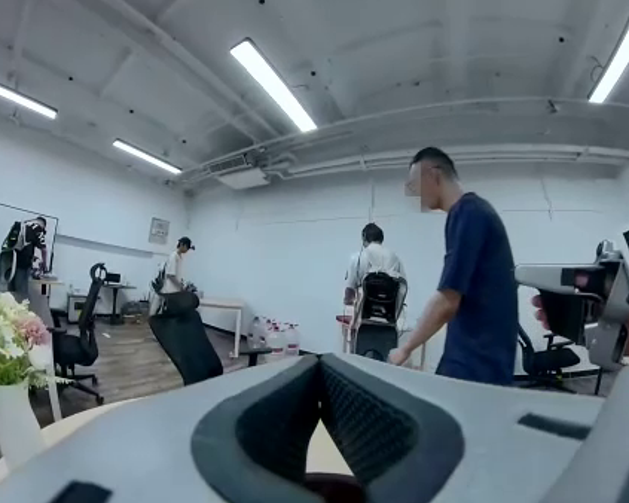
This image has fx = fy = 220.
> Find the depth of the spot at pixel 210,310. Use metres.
4.39 metres
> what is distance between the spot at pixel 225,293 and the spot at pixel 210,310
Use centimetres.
65 centimetres
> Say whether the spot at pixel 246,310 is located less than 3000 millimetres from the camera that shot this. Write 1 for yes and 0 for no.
0
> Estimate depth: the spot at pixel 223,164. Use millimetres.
3653 millimetres
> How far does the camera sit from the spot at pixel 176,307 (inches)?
52 inches
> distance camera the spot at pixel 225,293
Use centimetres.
415 centimetres
